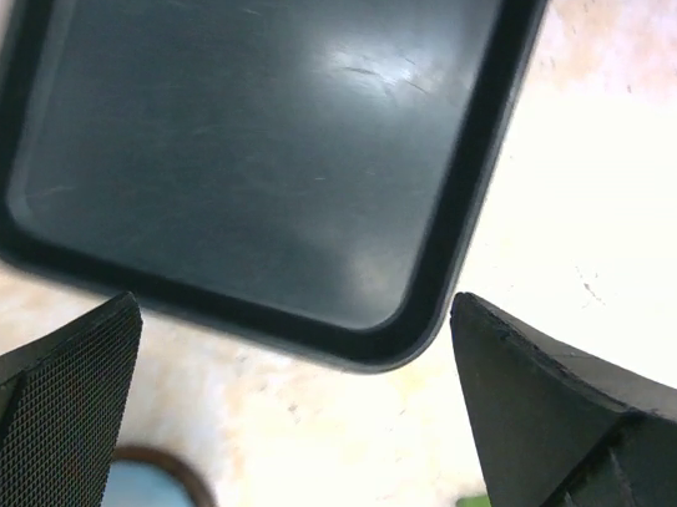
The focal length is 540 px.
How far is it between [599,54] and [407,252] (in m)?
0.14

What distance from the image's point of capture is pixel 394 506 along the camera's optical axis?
0.992 feet

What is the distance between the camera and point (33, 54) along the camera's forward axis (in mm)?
248

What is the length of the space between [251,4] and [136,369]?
0.20m

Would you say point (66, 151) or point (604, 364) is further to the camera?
point (66, 151)

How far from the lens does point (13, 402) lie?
7.8 cm

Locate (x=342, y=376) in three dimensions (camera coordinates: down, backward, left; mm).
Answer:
(66, -291, -1)

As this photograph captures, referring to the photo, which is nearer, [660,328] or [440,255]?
[440,255]

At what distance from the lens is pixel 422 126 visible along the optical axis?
0.28 meters

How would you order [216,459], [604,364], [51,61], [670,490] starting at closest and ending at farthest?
1. [670,490]
2. [604,364]
3. [51,61]
4. [216,459]

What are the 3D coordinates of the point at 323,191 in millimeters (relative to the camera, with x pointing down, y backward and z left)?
(-32, -279, 8)

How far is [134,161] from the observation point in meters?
0.27

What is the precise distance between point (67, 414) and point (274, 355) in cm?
19.0

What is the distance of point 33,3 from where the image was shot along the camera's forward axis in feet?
0.79

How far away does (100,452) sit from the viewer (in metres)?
0.12

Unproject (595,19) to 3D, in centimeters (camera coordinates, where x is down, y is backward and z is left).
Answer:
(-12.2, -28.6, -13.3)

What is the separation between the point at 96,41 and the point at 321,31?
11.4cm

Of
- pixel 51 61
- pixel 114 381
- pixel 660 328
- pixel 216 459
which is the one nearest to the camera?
pixel 114 381

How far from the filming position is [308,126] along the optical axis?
0.28m

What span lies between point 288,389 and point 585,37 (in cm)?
24.1

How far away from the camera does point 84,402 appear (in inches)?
4.14

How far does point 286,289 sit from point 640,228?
19.3 cm

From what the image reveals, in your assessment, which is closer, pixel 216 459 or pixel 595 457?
pixel 595 457
